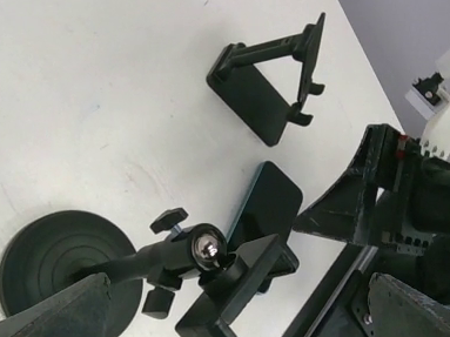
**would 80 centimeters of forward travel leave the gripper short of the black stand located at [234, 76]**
no

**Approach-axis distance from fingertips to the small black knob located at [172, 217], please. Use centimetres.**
around 7.4 centimeters

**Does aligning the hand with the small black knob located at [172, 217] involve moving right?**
no

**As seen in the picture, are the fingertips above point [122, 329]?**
yes

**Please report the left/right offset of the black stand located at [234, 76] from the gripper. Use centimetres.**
1.0 centimeters to the left

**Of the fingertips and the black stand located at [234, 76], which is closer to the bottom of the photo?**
the fingertips

